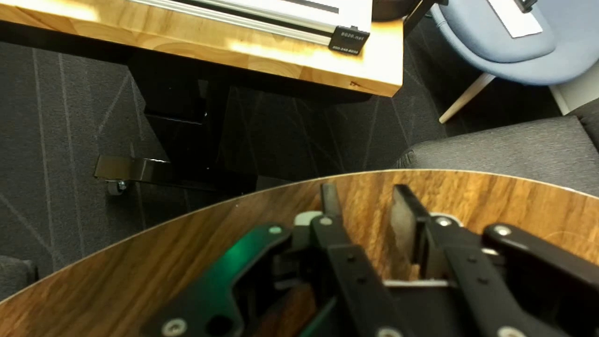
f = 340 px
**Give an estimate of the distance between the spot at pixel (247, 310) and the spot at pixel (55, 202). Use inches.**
About 49.2 inches.

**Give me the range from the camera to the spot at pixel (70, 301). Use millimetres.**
It's about 145 millimetres away.

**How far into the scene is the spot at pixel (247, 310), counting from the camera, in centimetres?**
9.8 centimetres or so.

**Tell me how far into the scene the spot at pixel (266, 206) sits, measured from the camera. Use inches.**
About 6.8 inches from the camera.

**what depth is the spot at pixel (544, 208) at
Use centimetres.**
Roughly 20.7 centimetres.

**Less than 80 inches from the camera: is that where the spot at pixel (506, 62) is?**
yes

